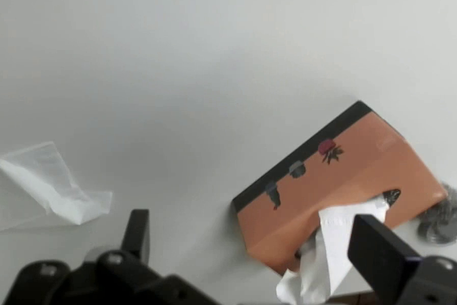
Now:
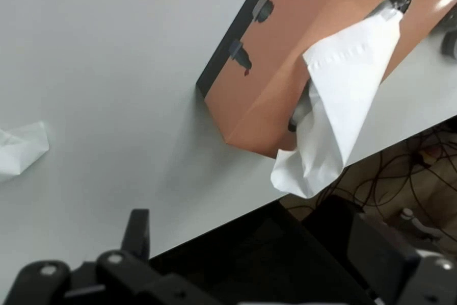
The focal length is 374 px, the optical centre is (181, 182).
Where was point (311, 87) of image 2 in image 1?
[318, 233]
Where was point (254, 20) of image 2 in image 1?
[289, 174]
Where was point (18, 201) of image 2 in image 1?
[62, 243]
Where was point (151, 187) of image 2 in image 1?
[168, 266]
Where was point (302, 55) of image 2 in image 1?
[318, 211]
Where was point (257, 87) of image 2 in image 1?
[281, 221]
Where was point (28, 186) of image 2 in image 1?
[76, 234]
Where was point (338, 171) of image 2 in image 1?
[326, 298]
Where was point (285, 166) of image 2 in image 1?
[287, 282]
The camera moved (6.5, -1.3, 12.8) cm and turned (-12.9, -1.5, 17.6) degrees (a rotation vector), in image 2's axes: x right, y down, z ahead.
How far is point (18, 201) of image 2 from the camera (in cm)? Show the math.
In image 1: (62, 243)
Lens distortion: small
Corrected for the turn = (62, 243) rotated by (12.9, 1.5, -17.6) degrees = (86, 190)
Parallax in x = 86 − 18 = 68 px
Pixels from centre = 86 − 181 = -95 px
Depth = (focal length × move right − pixels from centre × move ahead) ÷ parallax = (374 × 6.5 − (-95) × 12.8) ÷ 68 = (2431 − (-1216)) ÷ 68 = 3647 ÷ 68 = 53.6 cm
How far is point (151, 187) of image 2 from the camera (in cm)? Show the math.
In image 1: (168, 266)
Lens distortion: small
Corrected for the turn = (168, 266) rotated by (12.9, 1.5, -17.6) degrees = (191, 180)
Parallax in x = 191 − 151 = 40 px
Pixels from centre = 191 − 181 = 10 px
Depth = (focal length × move right − pixels from centre × move ahead) ÷ parallax = (374 × 6.5 − 10 × 12.8) ÷ 40 = (2431 − 128) ÷ 40 = 2303 ÷ 40 = 57.6 cm
